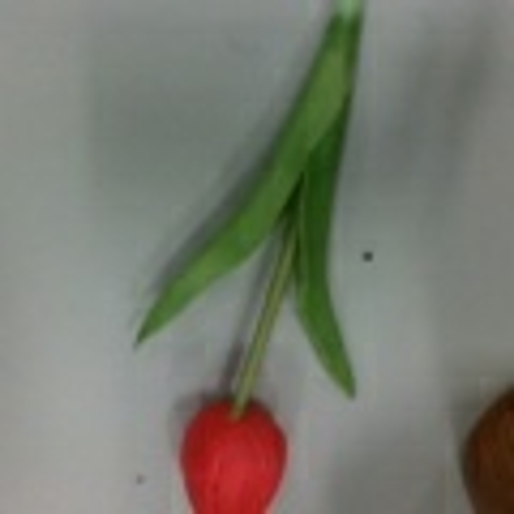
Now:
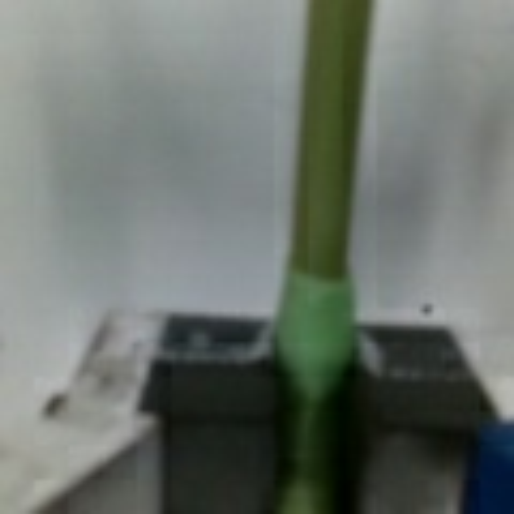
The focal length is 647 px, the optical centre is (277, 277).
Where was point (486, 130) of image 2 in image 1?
[427, 85]
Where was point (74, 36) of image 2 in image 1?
out of view
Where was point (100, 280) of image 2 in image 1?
[58, 211]
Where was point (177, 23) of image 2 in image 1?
out of view
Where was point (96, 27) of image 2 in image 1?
out of view
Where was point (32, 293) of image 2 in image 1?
out of view
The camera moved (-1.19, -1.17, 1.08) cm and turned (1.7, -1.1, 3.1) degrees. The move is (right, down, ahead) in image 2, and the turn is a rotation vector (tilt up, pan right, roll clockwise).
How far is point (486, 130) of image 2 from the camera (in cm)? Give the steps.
Match in image 1: (427, 85)
Lens distortion: small
Corrected for the turn = (427, 85) rotated by (-1.7, 1.1, -3.1) degrees = (429, 97)
Disparity in x = 429 − 486 = -57 px
Pixels from centre = 429 − 277 = 152 px
Depth = (focal length × move right − pixels from centre × move ahead) / disparity = (647 × (-1.19) − 152 × 1.08) / (-57) = (-769.93 − 164.16) / (-57) = -934.09 / (-57) = 16.4 cm
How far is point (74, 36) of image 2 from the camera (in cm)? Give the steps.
Match in image 1: out of view, so can't triangulate
Depth ≈ 15.9 cm
